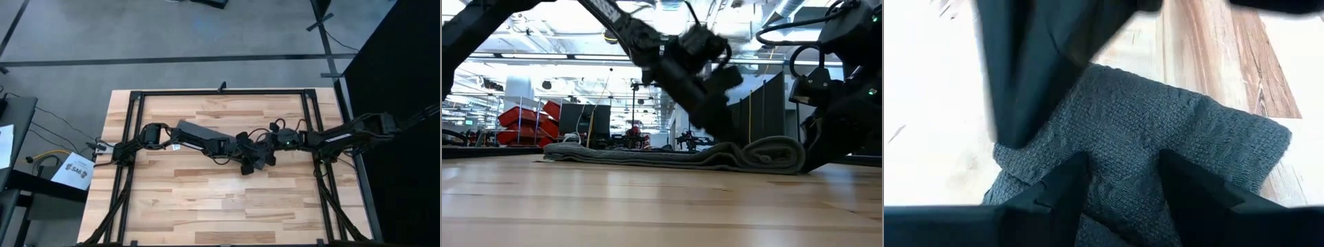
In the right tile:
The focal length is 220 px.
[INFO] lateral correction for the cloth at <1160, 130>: right
